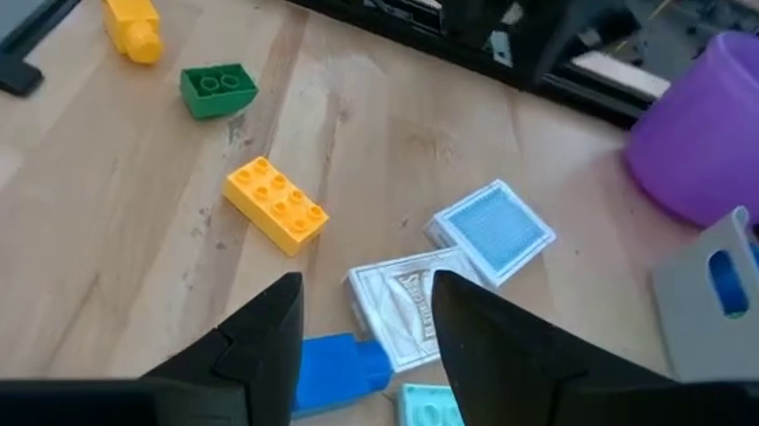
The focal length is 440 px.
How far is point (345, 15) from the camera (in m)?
0.47
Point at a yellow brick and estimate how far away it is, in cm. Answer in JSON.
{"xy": [268, 198], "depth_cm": 27.9}
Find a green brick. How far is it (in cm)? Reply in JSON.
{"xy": [219, 89], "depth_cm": 32.7}
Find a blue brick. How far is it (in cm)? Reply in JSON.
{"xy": [343, 365], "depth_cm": 22.0}
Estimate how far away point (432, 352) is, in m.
0.25
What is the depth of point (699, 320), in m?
0.32
